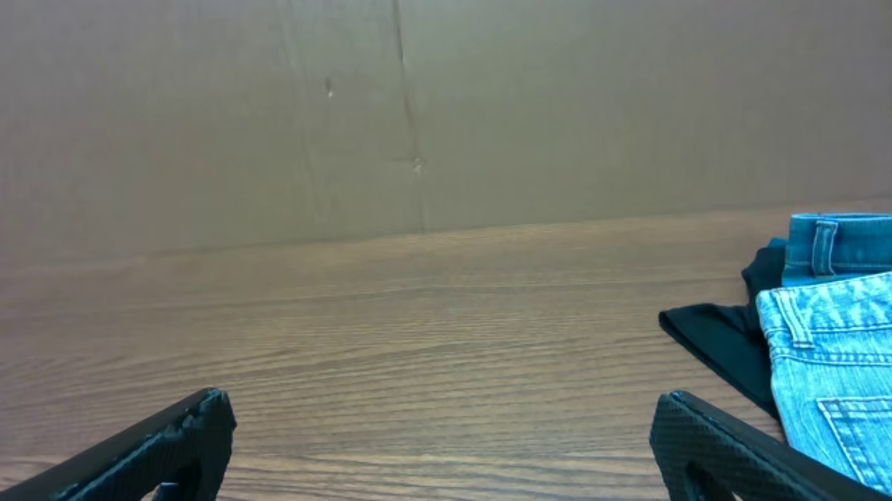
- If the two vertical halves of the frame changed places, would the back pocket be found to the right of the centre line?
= no
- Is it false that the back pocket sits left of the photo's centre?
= yes
